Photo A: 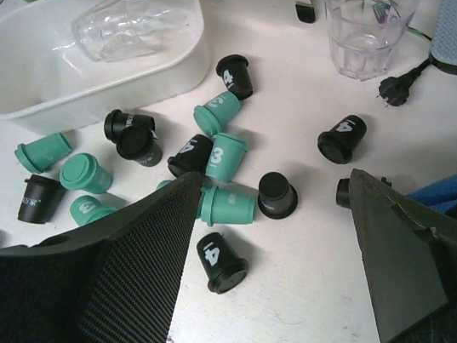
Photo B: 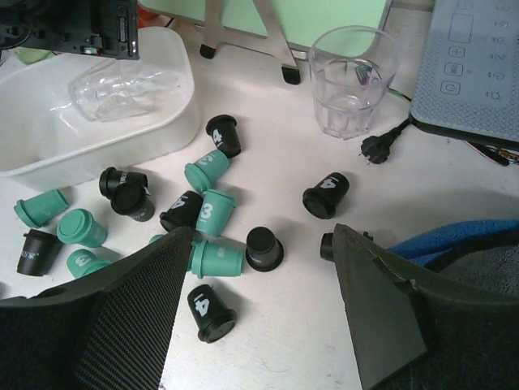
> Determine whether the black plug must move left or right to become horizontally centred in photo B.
left
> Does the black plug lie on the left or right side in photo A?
right
